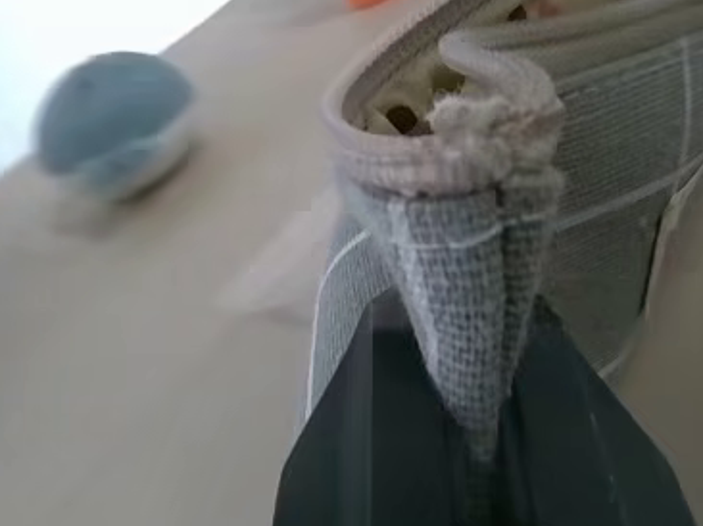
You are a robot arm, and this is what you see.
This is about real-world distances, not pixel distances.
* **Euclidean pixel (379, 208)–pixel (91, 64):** 36.7 cm.
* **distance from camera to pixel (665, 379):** 14.4 cm.
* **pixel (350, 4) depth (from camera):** 46.9 cm.
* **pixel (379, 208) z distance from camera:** 6.3 cm.
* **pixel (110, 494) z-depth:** 20.7 cm.
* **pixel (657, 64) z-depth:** 11.6 cm.
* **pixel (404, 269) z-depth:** 6.3 cm.
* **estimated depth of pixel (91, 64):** 38.9 cm.
